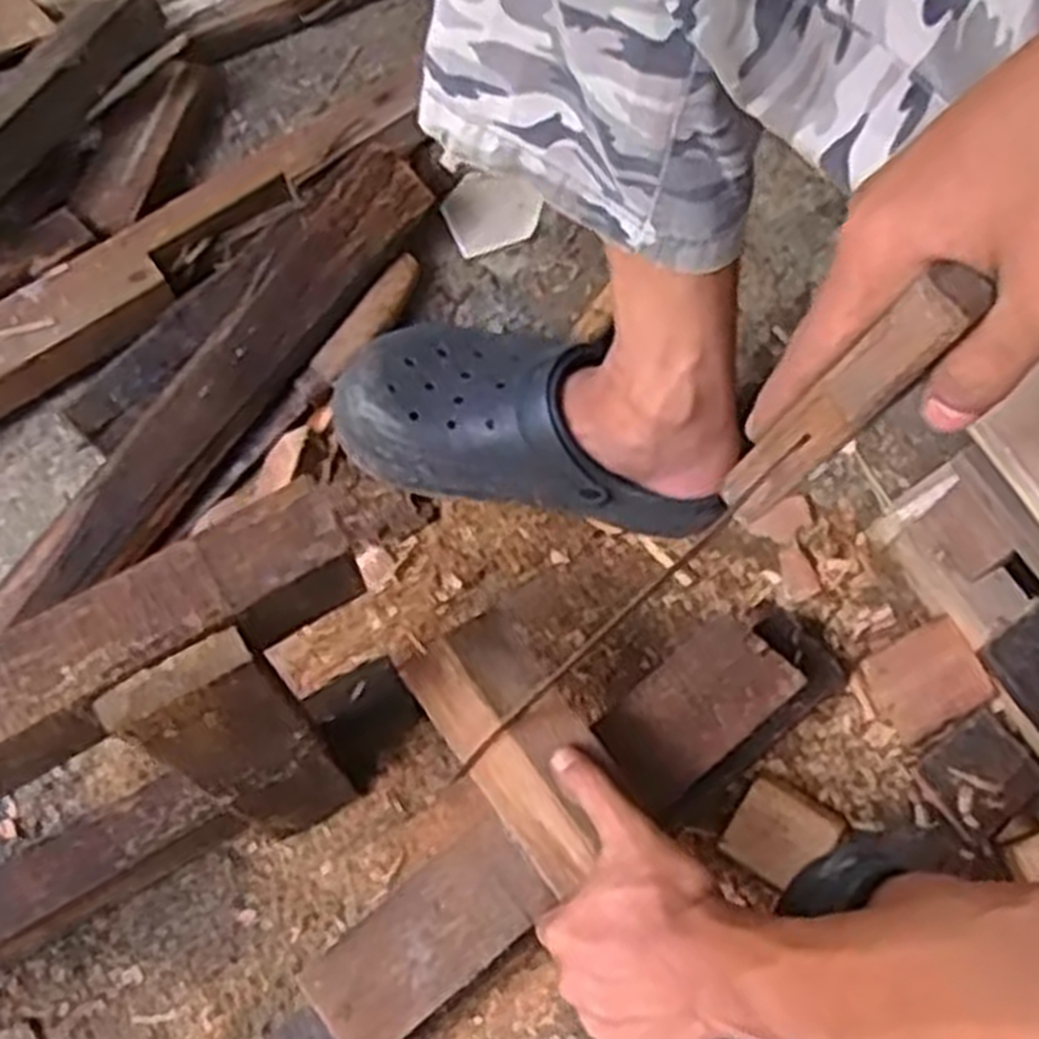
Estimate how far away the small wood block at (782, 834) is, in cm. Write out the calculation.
Edges: (746, 792), (835, 847)
Physical size: about 6.5 cm
Size in pixels = sqrt((835 - 746)^2 + (847 - 792)^2) = 105 px
Focal length: about 1100 px
Depth = focal length * physical size / size in pixels = 1100 * 6.5 / 105 = 68.1 cm
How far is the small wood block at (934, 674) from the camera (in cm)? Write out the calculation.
Edges: (873, 713), (975, 652)
Physical size: about 7.7 cm
Size in pixels = sqrt((975 - 873)^2 + (713 - 652)^2) = 119 px
Depth = focal length * physical size / size in pixels = 1100 * 7.7 / 119 = 71.2 cm
